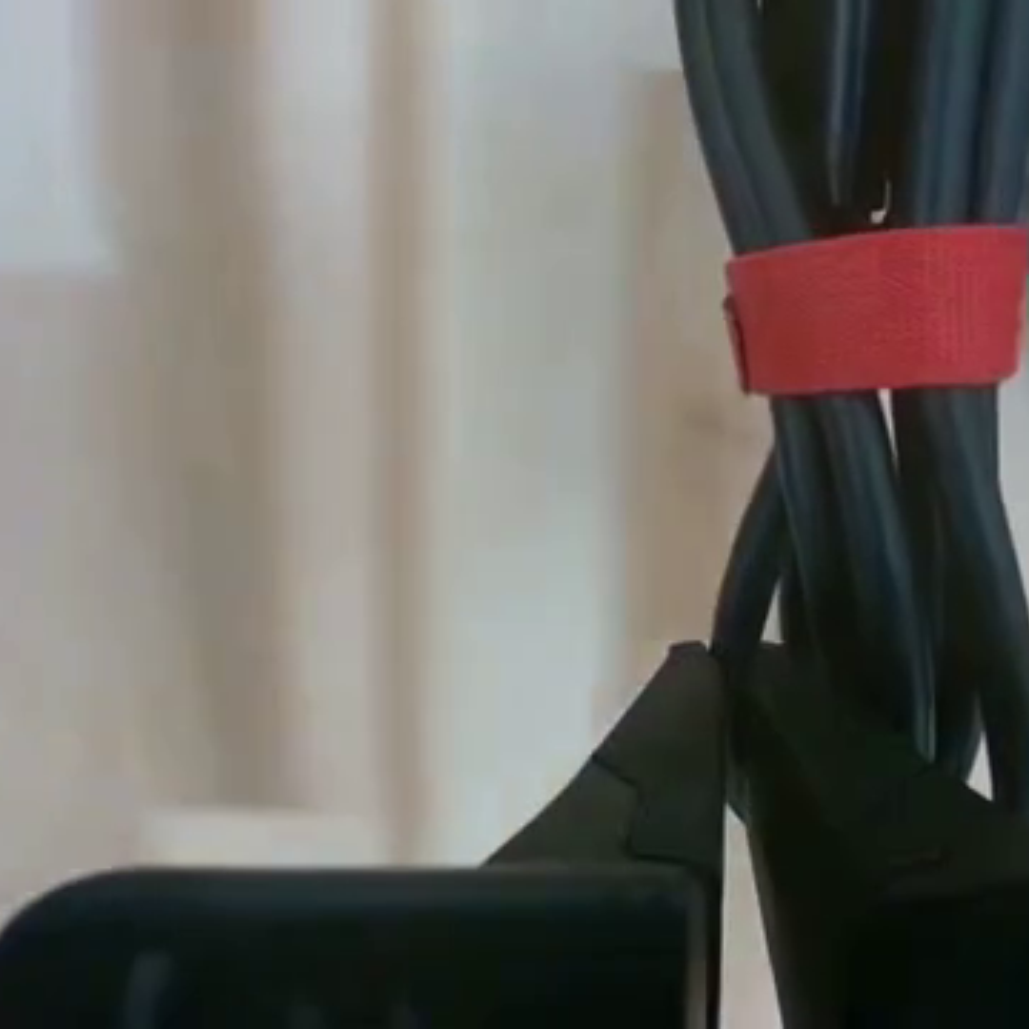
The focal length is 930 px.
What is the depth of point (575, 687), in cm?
17.9
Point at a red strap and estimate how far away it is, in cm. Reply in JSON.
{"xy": [876, 310], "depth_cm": 8.4}
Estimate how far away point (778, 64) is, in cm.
8.7
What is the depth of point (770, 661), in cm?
9.9
